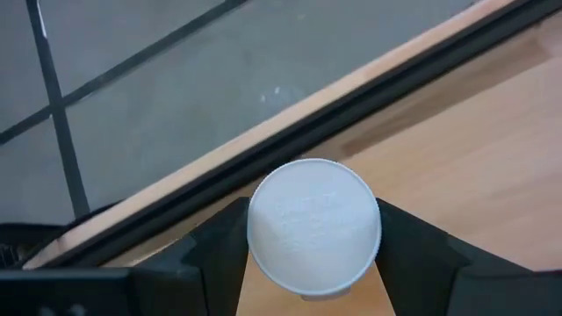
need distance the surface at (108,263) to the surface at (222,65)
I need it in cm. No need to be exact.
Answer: 119
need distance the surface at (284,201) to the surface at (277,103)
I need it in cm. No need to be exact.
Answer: 111
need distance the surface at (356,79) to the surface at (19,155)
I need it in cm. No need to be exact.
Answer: 177
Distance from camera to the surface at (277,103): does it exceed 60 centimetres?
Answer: yes
